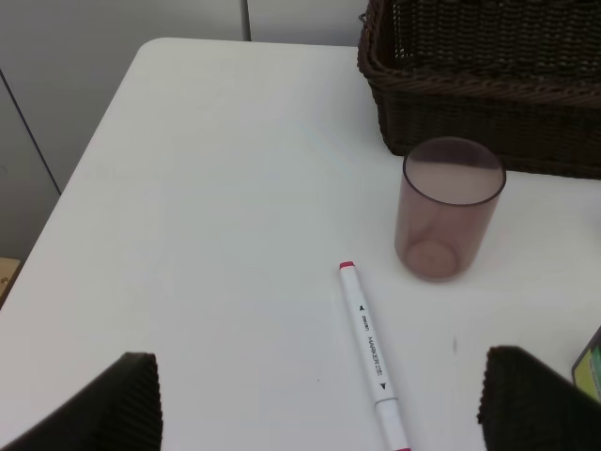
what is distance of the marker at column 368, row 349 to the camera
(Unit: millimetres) 359 millimetres.
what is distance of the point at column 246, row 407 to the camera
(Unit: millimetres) 350 millimetres.
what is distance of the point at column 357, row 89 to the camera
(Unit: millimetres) 553 millimetres.
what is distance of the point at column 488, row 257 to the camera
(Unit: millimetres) 419 millimetres.
